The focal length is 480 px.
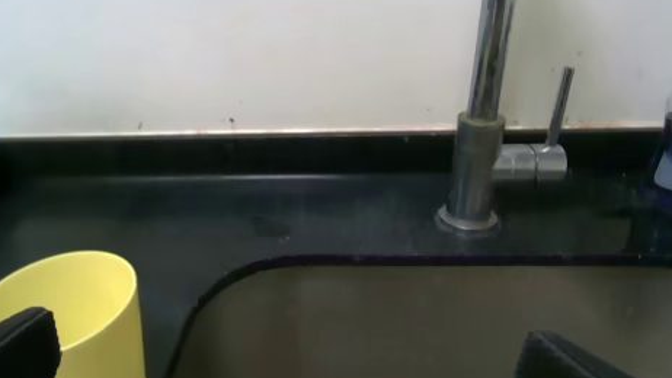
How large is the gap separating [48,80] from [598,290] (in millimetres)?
558

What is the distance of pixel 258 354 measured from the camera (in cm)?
40.1

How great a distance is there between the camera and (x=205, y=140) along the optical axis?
1.627ft

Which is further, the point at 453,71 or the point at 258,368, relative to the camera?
the point at 453,71

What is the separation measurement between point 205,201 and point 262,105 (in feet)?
0.38

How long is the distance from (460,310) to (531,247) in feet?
0.26

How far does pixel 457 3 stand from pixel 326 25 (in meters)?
0.12

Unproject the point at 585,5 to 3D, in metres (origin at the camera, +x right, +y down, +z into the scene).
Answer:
(0.239, -0.178, 0.479)

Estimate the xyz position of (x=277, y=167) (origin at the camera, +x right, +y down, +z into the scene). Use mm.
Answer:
(-65, -23, 514)

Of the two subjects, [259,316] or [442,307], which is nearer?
[259,316]

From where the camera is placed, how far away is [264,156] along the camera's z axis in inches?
19.98

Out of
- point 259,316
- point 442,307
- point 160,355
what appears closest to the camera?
point 160,355

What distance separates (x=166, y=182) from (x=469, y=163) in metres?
0.32

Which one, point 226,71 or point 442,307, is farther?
point 226,71

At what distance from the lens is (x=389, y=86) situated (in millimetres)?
495

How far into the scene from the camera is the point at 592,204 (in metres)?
0.48

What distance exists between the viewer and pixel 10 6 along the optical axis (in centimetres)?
43.4

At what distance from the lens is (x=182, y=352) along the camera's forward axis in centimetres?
30.7

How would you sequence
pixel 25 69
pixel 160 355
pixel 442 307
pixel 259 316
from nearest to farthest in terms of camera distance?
pixel 160 355 < pixel 259 316 < pixel 442 307 < pixel 25 69

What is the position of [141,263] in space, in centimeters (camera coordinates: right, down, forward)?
(-16.4, 6.3, 38.9)

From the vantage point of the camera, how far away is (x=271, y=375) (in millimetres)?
418

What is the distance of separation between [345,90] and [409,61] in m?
0.07

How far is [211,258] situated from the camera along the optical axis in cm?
39.9
